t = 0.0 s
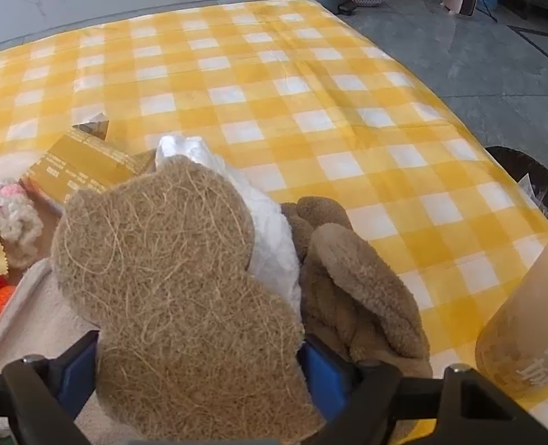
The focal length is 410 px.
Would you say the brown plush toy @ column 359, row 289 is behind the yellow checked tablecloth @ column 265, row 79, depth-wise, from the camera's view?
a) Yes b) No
b
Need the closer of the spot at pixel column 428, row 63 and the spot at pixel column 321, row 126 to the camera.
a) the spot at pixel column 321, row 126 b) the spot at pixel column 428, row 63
a
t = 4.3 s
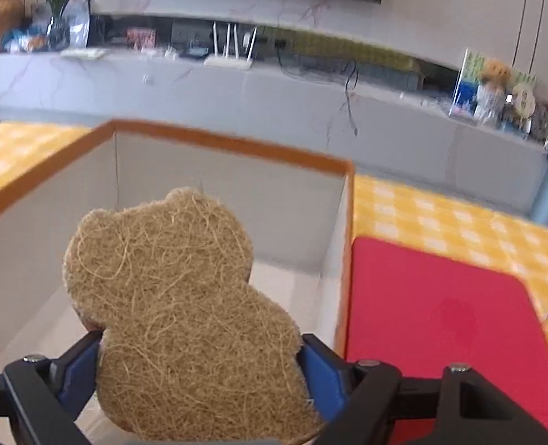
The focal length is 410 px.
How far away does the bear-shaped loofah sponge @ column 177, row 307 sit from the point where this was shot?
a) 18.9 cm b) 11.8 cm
b
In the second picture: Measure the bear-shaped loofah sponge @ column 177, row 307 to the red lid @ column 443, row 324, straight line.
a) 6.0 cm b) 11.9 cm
b
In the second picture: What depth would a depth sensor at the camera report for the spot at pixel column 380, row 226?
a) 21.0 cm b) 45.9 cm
b
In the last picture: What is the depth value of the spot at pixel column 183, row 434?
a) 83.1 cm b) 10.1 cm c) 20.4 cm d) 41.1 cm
b
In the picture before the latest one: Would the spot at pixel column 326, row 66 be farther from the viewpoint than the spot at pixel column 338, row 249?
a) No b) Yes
b
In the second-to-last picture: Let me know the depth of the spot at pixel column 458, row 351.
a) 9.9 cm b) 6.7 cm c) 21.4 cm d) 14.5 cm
c
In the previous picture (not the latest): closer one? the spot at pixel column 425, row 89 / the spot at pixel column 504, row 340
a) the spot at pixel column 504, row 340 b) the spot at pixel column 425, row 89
a
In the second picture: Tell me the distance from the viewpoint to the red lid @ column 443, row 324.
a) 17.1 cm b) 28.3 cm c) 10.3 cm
a
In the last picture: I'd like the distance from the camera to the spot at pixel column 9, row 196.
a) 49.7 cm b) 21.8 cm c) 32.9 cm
b
